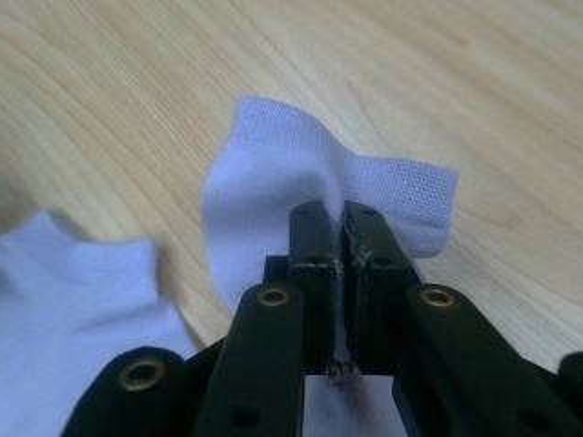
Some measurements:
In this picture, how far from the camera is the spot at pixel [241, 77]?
20cm.
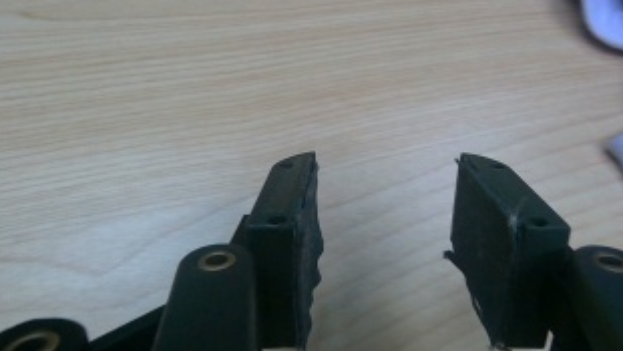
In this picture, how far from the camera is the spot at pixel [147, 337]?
7cm.
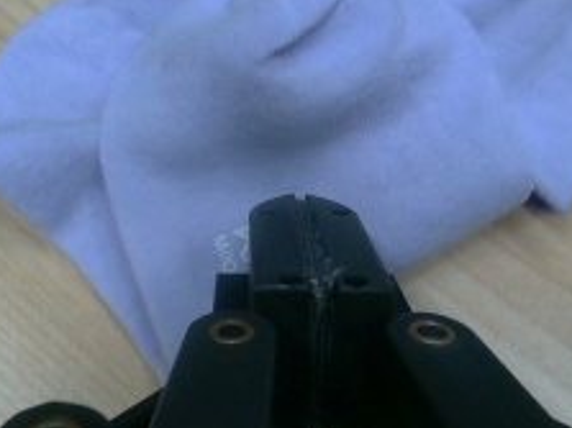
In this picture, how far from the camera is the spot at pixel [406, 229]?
10cm.
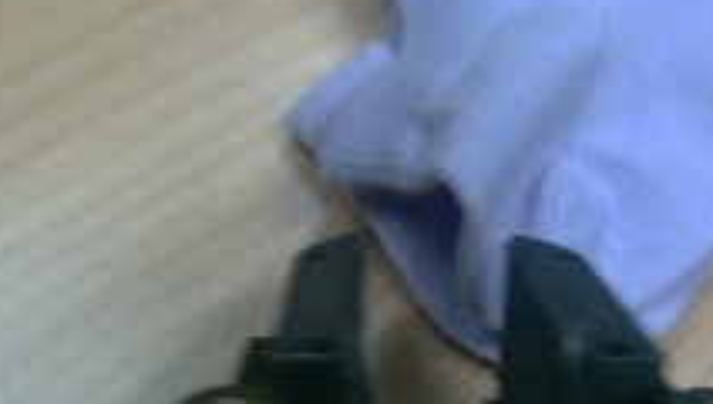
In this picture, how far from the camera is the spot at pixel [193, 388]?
11cm.
